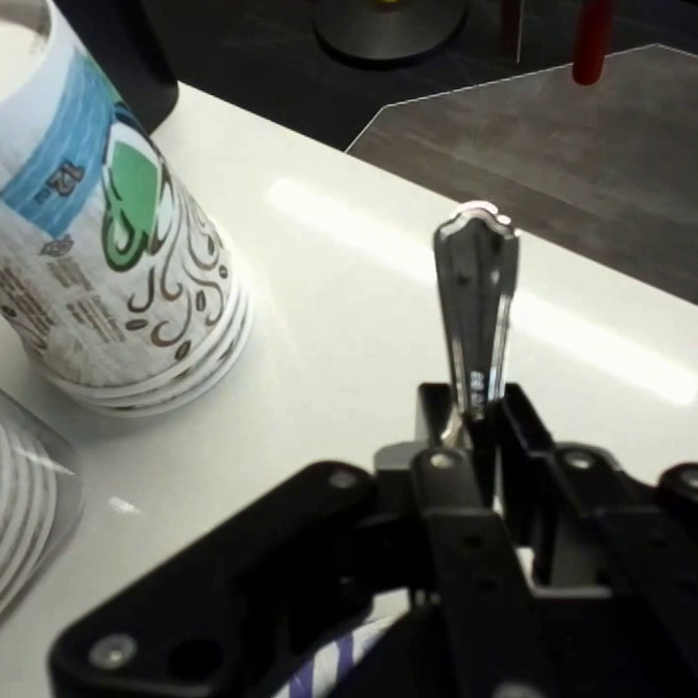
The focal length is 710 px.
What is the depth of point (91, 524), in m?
0.259
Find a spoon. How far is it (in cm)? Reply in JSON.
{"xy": [478, 301], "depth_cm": 16.3}
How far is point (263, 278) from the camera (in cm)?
29.8
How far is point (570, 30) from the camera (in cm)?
156.9
